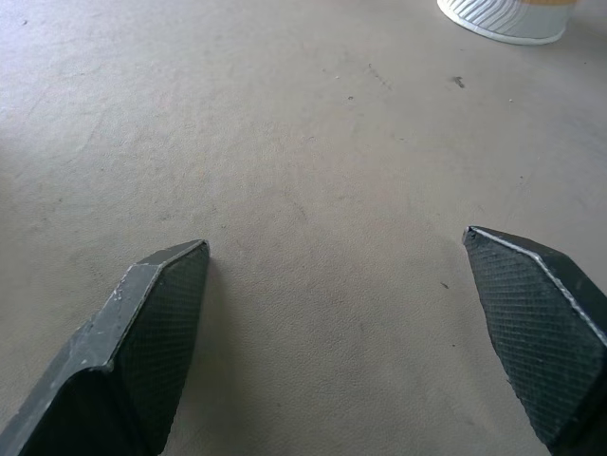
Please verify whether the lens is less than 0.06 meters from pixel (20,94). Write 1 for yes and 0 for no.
0
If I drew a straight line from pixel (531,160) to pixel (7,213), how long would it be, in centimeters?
17.7 centimeters
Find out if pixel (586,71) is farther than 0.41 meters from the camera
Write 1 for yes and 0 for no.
0
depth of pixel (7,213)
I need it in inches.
4.2 inches
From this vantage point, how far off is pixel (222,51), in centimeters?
16.2 centimeters
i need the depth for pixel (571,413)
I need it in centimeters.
6.1 centimeters
